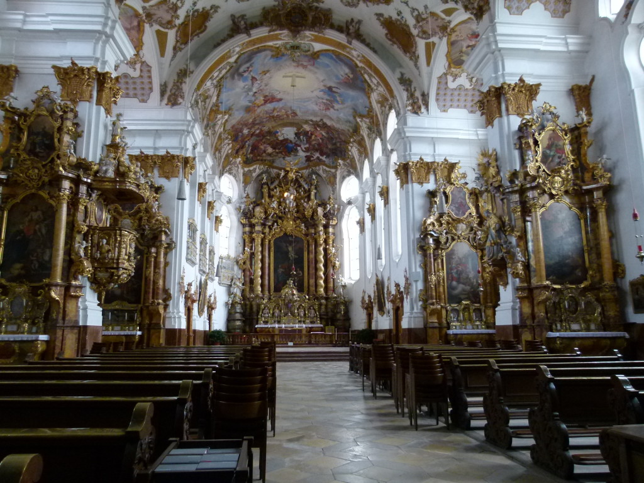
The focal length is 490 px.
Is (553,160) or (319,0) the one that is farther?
(319,0)

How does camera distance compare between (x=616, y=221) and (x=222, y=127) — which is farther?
(x=222, y=127)

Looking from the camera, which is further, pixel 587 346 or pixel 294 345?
pixel 294 345

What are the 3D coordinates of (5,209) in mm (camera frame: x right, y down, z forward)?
(-5648, -568, 8797)

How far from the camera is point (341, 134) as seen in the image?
24.0m

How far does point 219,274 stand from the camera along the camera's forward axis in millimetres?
23859

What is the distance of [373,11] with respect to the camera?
50.2ft

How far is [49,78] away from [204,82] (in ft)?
23.7

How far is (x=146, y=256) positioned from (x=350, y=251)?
49.9 ft

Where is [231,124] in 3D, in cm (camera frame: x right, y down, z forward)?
(-400, -514, 2167)

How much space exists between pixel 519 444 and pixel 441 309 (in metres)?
9.84

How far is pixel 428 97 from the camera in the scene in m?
16.1

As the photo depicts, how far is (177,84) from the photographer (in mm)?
15508

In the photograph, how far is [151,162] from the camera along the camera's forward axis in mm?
15031

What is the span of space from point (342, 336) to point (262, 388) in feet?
63.0

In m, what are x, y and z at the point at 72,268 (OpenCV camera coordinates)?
(-4.42, 0.47, 8.70)

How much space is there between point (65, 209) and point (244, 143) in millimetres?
16473

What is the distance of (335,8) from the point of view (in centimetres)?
1568

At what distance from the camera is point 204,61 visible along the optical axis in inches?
624

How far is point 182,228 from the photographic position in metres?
15.1

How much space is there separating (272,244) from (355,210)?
505 centimetres

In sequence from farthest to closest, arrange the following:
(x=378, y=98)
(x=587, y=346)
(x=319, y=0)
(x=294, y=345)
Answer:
(x=294, y=345) → (x=378, y=98) → (x=319, y=0) → (x=587, y=346)

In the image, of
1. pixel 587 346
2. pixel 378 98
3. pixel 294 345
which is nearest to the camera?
pixel 587 346
